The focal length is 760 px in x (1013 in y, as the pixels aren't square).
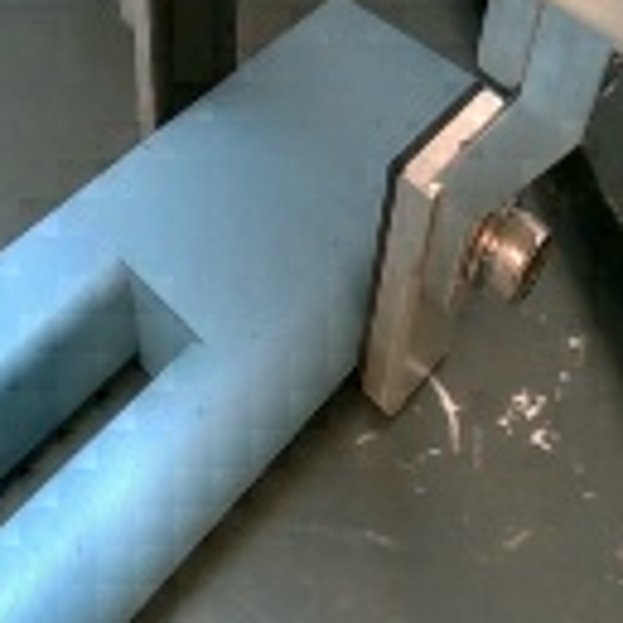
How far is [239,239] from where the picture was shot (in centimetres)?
13.3

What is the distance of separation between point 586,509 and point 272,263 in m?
0.061

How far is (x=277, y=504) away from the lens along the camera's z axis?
12.6 centimetres

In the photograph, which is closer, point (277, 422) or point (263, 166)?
point (277, 422)

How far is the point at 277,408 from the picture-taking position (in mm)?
122

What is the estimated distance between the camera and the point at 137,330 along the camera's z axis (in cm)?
13.5

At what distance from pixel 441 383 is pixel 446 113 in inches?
1.60

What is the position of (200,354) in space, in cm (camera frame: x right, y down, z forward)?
(-1.8, 0.5, 11.9)

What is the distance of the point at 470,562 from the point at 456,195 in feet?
0.146

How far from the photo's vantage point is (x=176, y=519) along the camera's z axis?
0.363 feet

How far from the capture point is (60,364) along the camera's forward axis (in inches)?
4.88

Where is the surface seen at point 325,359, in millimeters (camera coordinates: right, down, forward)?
(2, 6, 130)

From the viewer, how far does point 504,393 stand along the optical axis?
0.465 ft

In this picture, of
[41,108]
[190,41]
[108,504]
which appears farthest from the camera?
[41,108]

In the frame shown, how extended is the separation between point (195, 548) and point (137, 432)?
0.019 metres

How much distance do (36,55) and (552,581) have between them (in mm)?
153

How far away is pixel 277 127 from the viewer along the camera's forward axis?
150 mm

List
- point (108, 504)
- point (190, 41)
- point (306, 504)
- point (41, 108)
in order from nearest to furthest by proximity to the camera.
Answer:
point (108, 504) < point (306, 504) < point (190, 41) < point (41, 108)

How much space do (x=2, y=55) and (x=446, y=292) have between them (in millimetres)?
131

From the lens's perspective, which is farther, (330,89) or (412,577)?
(330,89)

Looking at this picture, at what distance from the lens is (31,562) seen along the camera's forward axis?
9.9 centimetres

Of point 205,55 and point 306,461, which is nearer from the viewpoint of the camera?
point 306,461

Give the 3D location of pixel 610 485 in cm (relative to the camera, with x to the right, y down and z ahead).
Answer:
(5.1, 2.2, 13.3)
